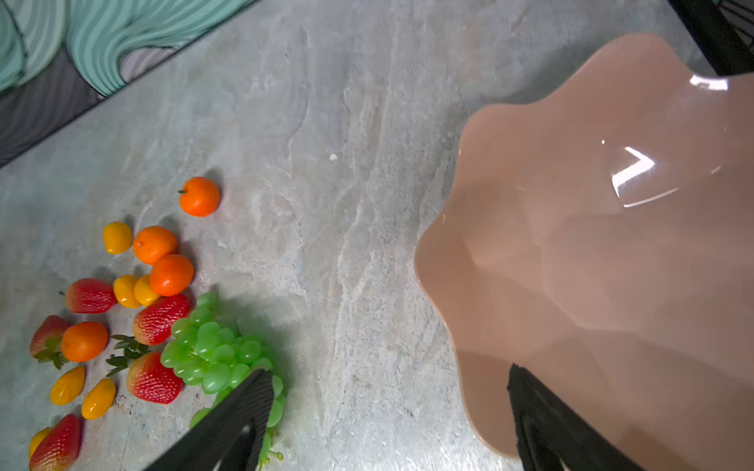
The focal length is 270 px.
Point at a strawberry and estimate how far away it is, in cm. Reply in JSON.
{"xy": [153, 321], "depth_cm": 27.9}
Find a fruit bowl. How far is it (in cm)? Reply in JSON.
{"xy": [585, 260], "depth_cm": 20.5}
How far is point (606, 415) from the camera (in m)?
0.187
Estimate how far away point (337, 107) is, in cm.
29.3
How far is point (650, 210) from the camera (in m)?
0.199
